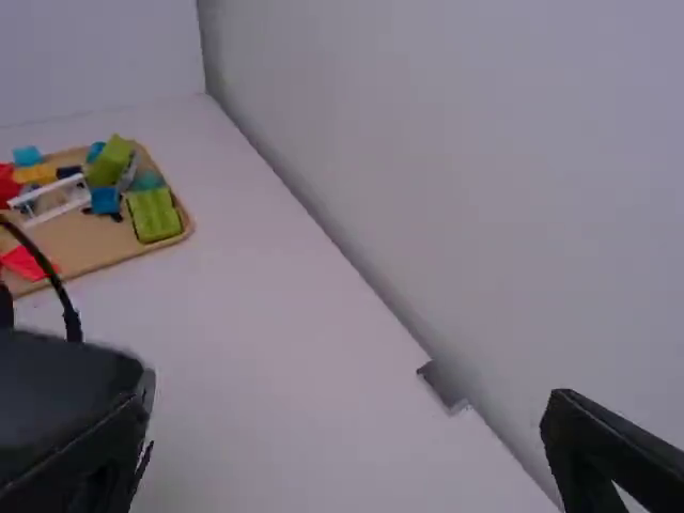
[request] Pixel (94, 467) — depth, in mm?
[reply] Estimated at 77 millimetres.
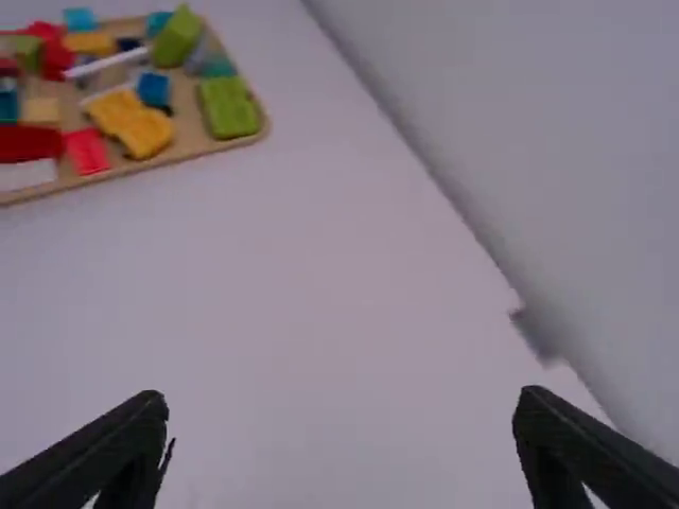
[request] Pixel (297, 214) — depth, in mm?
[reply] Estimated at 473 millimetres.
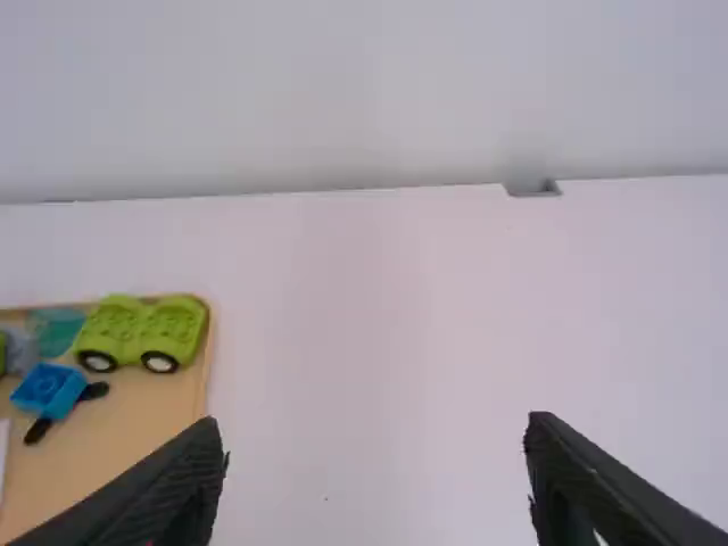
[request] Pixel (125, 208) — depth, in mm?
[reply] Estimated at 503 millimetres.
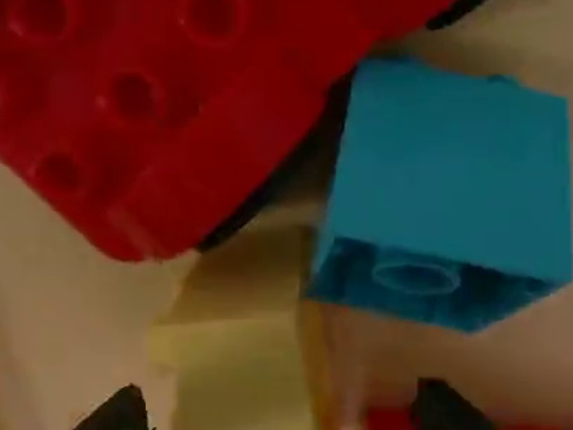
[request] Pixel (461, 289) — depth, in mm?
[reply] Estimated at 90 millimetres.
